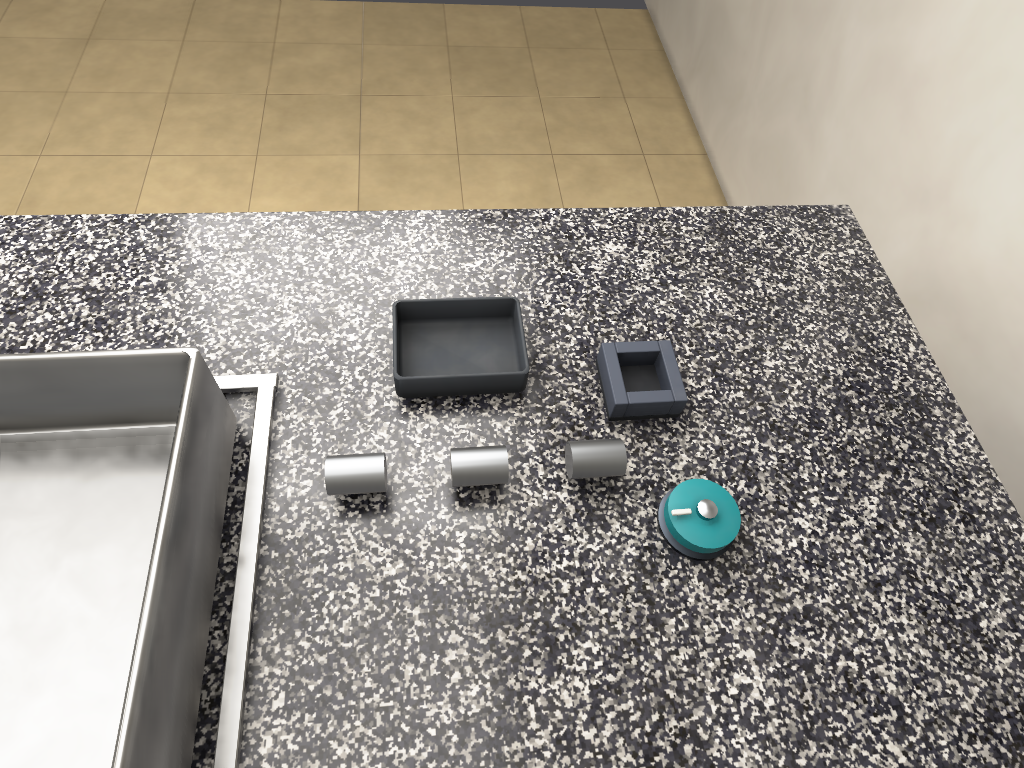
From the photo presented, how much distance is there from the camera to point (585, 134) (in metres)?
2.546

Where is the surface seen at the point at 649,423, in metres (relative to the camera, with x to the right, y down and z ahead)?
(0.168, 0.048, 0.792)

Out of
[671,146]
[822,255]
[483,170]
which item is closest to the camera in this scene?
[822,255]

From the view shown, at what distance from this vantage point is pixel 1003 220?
4.150 ft

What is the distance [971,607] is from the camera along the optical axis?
70.1 cm

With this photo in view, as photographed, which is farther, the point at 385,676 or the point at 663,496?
the point at 663,496

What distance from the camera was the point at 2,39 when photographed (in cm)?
256.2

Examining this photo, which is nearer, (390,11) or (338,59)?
(338,59)

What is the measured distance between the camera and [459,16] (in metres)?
2.931

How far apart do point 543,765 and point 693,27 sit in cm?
279.1

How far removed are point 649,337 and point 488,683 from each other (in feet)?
1.553

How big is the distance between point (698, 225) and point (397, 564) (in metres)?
0.670

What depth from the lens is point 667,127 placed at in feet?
8.580

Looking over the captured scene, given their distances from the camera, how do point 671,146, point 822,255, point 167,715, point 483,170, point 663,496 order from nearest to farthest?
point 167,715 < point 663,496 < point 822,255 < point 483,170 < point 671,146

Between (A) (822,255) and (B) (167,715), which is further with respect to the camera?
(A) (822,255)

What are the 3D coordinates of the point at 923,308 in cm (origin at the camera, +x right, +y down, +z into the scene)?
(94.1, -17.3, 147.8)

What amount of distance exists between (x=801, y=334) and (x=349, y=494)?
63.3 centimetres

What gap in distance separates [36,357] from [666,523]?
65.0 cm

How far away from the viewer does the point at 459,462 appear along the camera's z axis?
68.2 centimetres

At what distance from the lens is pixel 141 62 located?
2.557m

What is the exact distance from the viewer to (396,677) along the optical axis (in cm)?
61.6

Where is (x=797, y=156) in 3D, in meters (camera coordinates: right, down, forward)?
(0.857, -0.683, 1.940)

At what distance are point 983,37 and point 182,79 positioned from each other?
8.503 feet
